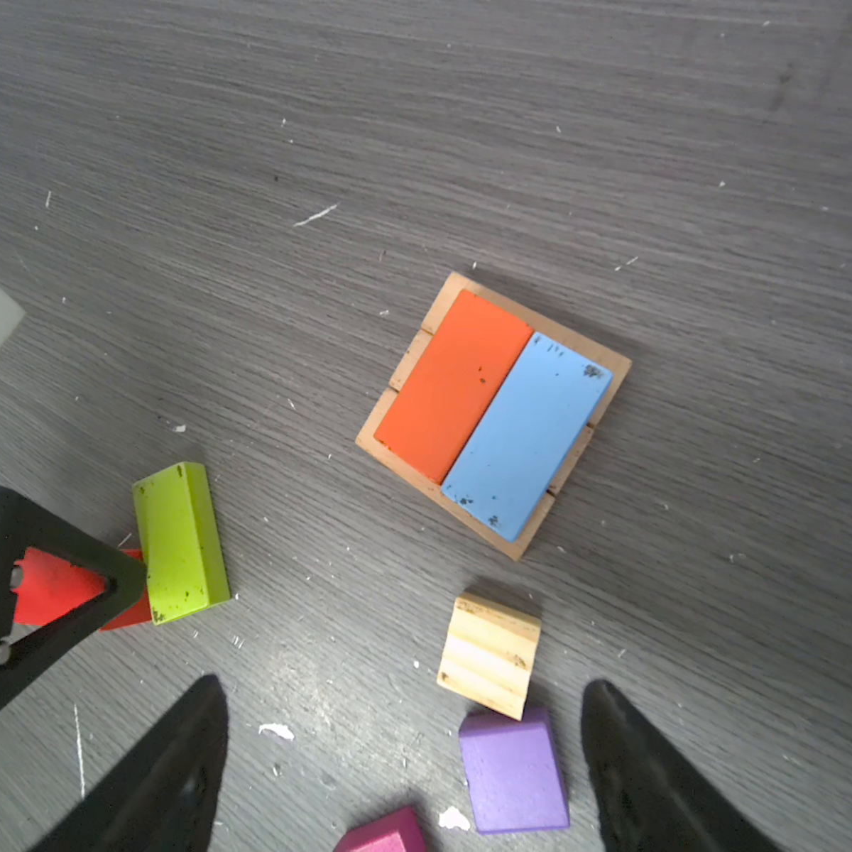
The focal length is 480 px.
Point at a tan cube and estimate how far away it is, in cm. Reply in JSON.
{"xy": [488, 658], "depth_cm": 16.1}
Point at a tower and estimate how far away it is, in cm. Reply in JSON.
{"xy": [492, 413], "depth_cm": 15.9}
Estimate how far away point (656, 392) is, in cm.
17.2
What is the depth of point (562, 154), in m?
0.20
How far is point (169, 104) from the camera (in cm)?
27.0
